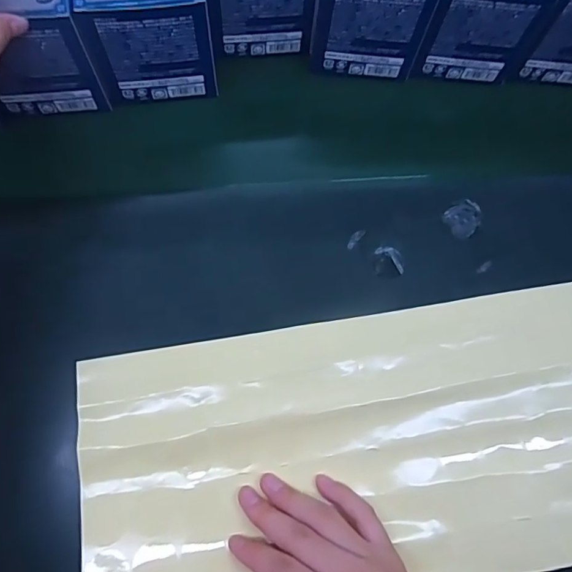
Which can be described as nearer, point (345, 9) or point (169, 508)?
point (169, 508)

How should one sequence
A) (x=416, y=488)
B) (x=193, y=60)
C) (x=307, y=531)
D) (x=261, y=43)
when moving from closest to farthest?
(x=307, y=531)
(x=416, y=488)
(x=193, y=60)
(x=261, y=43)

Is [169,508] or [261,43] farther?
[261,43]

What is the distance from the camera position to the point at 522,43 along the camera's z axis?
0.36m

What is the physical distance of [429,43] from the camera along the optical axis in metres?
0.36

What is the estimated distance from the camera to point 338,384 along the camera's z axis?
0.32 meters

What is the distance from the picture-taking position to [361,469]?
0.30 meters

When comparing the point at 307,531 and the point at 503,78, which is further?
the point at 503,78

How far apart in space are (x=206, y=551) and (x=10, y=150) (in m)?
0.31

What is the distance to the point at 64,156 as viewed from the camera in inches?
15.28

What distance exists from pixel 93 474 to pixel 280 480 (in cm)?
11.1

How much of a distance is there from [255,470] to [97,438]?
98 millimetres

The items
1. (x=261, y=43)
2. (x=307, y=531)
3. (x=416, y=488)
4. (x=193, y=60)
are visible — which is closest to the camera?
(x=307, y=531)

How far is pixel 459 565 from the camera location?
288mm

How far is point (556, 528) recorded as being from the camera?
294 mm

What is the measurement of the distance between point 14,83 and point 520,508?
42.9cm

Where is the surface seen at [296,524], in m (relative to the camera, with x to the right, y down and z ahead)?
(0.006, 0.133, 0.278)

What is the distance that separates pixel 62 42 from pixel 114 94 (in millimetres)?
59

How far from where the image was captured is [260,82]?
41.7 centimetres

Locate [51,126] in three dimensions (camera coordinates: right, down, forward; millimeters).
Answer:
(-185, -126, 377)

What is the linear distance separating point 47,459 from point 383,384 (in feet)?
0.79

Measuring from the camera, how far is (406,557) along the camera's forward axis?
0.29 metres

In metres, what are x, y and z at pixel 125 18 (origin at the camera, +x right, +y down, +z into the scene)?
(-0.102, -0.170, 0.298)
